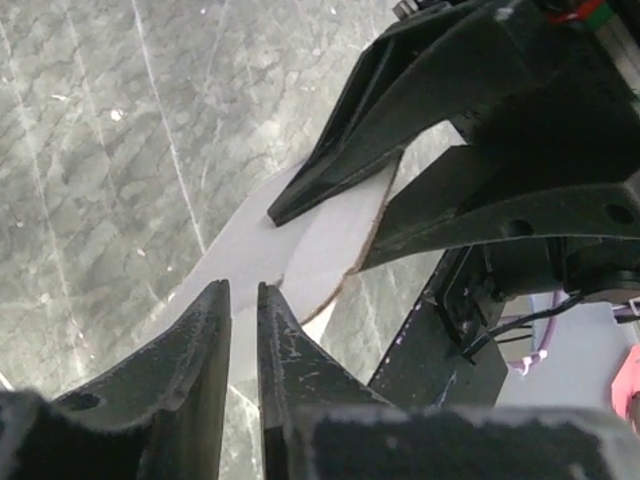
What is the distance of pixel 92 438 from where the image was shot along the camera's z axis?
1.58 inches

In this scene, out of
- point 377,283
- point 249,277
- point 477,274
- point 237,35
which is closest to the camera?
point 249,277

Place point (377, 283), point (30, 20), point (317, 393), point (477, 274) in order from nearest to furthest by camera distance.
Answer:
point (317, 393) < point (30, 20) < point (377, 283) < point (477, 274)

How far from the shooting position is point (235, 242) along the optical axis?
0.237 meters

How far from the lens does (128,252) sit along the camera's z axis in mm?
269

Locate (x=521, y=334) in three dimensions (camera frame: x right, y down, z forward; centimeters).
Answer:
(18.8, 8.8, 56.8)

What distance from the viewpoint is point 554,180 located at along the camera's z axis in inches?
6.77

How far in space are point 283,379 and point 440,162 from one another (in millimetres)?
168

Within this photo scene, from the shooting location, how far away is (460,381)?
46.4 centimetres

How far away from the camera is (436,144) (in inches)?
20.69

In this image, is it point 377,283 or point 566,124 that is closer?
point 566,124

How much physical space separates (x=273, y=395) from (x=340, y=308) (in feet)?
0.986

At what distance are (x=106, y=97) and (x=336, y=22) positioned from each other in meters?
0.222

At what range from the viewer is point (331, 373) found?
0.089 m

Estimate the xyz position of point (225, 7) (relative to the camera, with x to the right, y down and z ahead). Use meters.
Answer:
(-0.059, -0.143, 0.349)

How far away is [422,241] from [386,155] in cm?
3.3

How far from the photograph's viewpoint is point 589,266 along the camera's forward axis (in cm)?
44.9

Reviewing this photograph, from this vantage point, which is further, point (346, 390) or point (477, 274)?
point (477, 274)

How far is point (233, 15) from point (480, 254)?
0.289 meters

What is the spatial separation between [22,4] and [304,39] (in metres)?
0.201

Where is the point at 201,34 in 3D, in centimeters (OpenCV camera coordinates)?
(-6.9, -12.0, 33.0)

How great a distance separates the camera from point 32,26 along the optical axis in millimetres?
251

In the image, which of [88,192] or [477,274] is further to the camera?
[477,274]
